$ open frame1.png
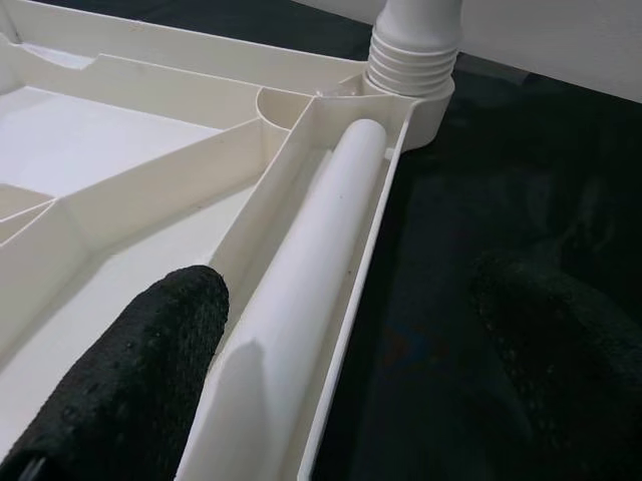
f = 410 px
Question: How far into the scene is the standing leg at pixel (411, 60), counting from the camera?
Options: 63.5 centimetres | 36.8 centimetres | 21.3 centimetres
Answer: 21.3 centimetres

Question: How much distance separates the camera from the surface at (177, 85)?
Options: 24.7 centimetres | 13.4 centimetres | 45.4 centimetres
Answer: 24.7 centimetres

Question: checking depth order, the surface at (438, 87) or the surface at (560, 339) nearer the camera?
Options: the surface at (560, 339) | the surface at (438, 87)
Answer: the surface at (560, 339)

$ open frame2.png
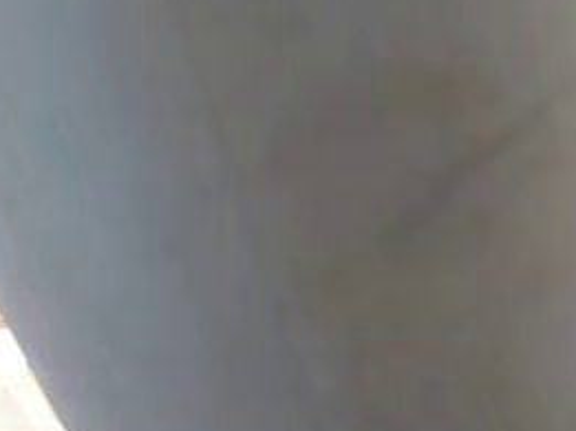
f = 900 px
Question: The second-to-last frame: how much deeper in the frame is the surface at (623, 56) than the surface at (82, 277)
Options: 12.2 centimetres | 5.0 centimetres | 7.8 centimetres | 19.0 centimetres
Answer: 19.0 centimetres

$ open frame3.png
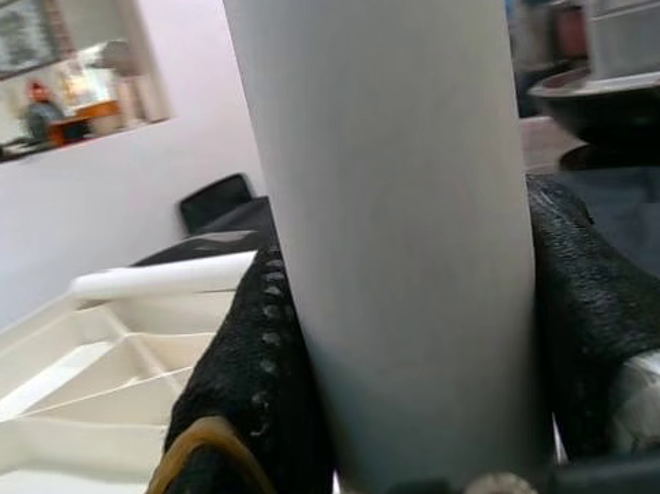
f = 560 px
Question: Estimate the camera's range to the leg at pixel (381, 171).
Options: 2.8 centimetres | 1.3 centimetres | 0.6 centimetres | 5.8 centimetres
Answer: 5.8 centimetres

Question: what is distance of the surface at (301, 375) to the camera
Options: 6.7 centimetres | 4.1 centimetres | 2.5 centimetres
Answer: 6.7 centimetres

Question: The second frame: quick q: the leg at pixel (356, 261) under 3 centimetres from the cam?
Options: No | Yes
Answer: No

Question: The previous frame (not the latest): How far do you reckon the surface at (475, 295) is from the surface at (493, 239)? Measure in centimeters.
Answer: 0.4 centimetres

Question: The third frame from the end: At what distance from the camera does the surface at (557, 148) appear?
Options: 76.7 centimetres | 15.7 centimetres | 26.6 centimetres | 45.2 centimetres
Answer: 26.6 centimetres

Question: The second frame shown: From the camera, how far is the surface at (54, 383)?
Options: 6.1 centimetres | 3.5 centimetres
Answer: 6.1 centimetres

